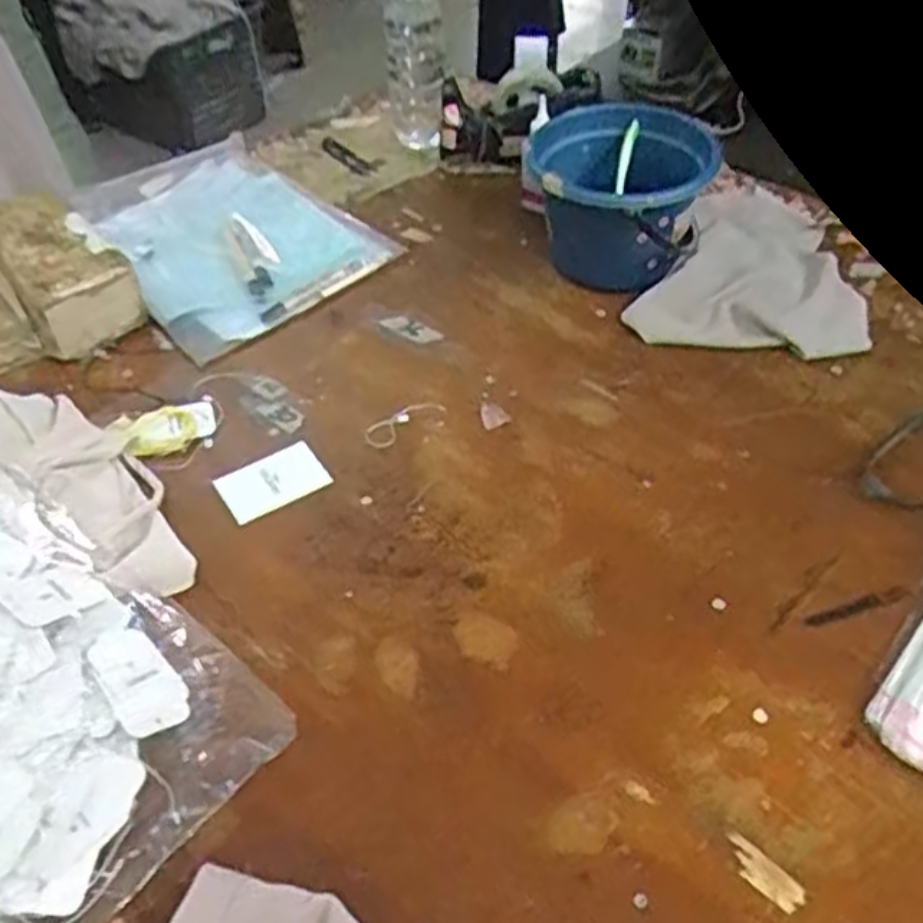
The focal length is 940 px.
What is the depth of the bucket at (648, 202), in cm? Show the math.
Edge pixels: (526, 160), (722, 160)
Physical size ≈ 21.1 cm
Size in pixels = 722 - 526 = 196 px
Distance from the camera = focal length · physical size / size in pixels = 940 · 21.1 / 196 = 101.2 cm
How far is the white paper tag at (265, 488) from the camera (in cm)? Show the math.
Edge pixels: (225, 504), (320, 461)
Physical size ≈ 9.4 cm
Size in pixels = √((320 - 225)² + (504 - 461)²) = 104 px
Distance from the camera = focal length · physical size / size in pixels = 940 · 9.4 / 104 = 85.0 cm
